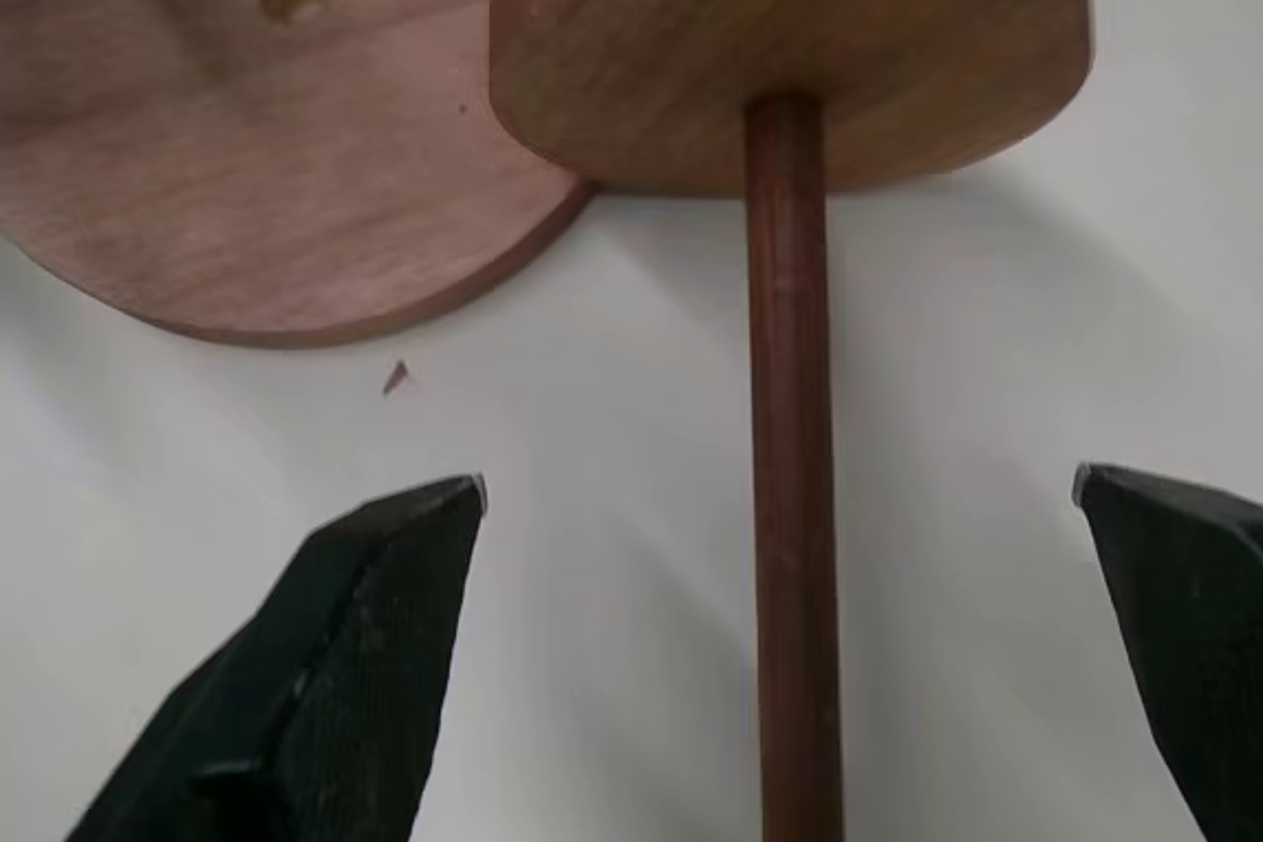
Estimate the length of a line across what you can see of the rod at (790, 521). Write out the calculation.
True size ≈ 1.1 cm
Opposite edges: (754, 523), (834, 520)
Size in the image = sqrt((834 - 754)^2 + (523 - 520)^2) = 80 px
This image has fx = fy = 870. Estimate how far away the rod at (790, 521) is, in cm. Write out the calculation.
Distance = focal length * true size / size in the image = 870 * 1.1 / 80 = 12.0 cm
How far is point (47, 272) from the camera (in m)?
0.172
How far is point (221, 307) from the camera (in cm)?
16.2
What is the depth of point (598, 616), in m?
0.158
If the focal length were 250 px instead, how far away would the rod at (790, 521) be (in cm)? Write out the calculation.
Distance = focal length * true size / size in the image = 250 * 1.1 / 80 = 3.4 cm
